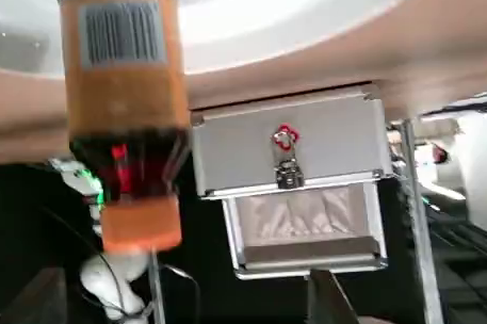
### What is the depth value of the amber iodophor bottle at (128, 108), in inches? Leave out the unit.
5.3

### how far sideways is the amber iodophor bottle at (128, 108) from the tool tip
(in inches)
left: 0.7

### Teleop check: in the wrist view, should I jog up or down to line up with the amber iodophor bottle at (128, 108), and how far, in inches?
up: 2.5

